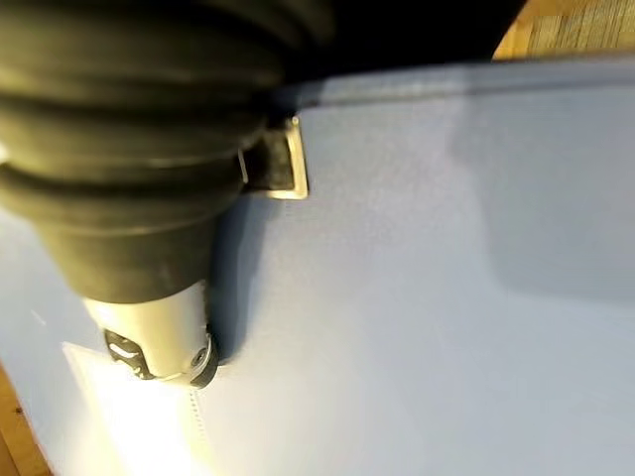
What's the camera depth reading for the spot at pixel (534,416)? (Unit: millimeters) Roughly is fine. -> 98
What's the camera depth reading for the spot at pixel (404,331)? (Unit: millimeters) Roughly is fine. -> 80
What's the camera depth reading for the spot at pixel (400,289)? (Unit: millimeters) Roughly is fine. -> 76
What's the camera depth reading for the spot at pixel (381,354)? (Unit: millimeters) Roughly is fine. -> 87
